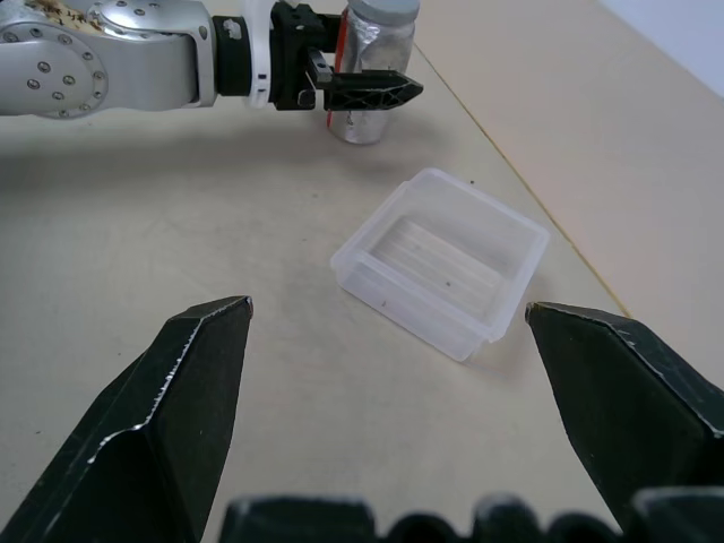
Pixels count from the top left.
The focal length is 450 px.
(1) which one closer to camera, point (141, 387) or point (397, 138)?
Solution: point (141, 387)
(2) Let me check the distance from point (125, 46) to point (397, 138). I need it in inches.
Solution: 8.5 inches
(3) Point (125, 46) — depth, in inches?
Solution: 9.5 inches
(4) Now find how far point (502, 208) is from point (141, 387). I need it in inches.
Solution: 11.6 inches
(5) What distance separates point (502, 208) from the camera, in inches?
Solution: 12.5 inches
(6) How far does the camera sit from point (210, 404), in inches?
Solution: 3.0 inches
(7) Tell me the distance between the camera and point (192, 94). I need it in inches.
Solution: 11.2 inches
(8) Give me the depth of point (269, 199). I need it in inches.
Solution: 12.2 inches
